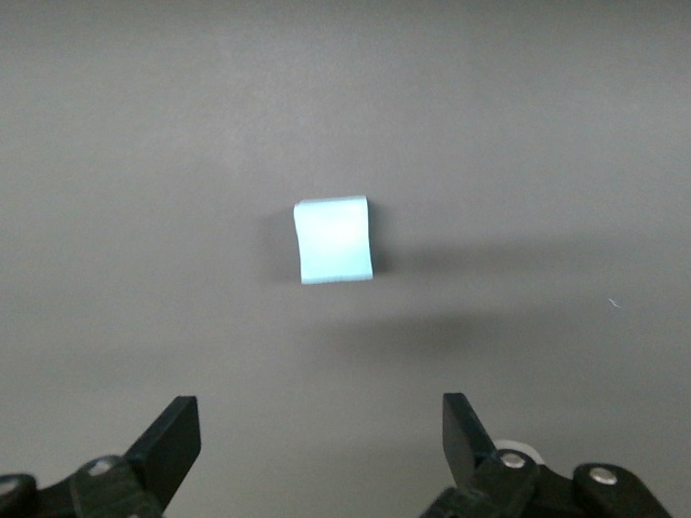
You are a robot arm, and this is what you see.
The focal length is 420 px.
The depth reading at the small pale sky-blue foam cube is 32.3 cm.
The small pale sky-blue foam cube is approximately 5.4 cm in width.
